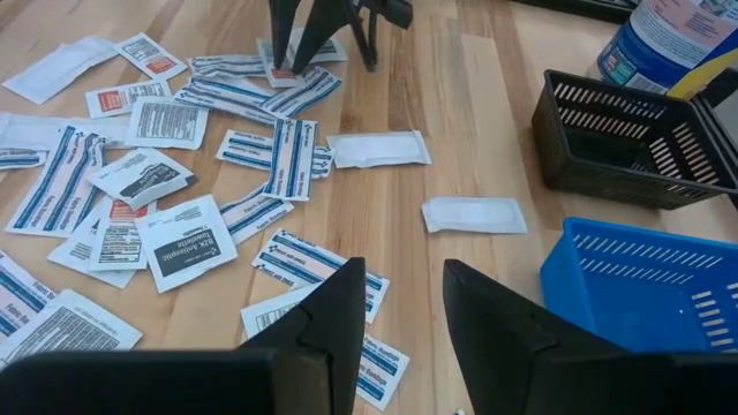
The left-right offset of the long plain white packet at (39,82) with respect to the end effector is 11 in to the left.
Measured at the fingertips, my distance to the thin white packet at (490,214) is 9 in.
Seen from the hand camera, aiming at the long plain white packet at (39,82) calls for a shift up.
In the pointing direction, the distance still to close between the jaws and the long plain white packet at (39,82) is 8 in.
